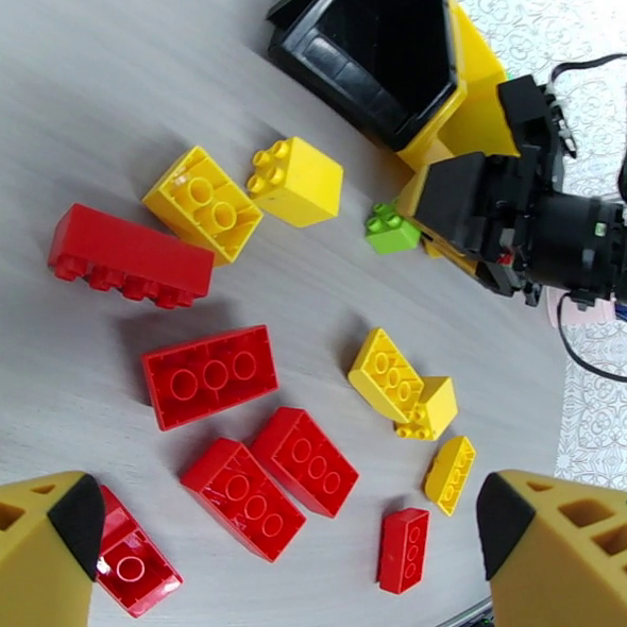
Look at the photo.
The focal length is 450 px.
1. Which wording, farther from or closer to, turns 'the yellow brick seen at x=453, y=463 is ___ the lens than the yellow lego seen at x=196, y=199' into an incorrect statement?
closer to
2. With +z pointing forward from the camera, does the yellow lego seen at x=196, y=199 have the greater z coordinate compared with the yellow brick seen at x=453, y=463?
no
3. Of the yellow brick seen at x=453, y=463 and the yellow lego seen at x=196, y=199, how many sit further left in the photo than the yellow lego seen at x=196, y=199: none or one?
none
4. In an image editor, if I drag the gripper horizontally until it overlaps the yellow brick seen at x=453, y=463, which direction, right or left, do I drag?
right
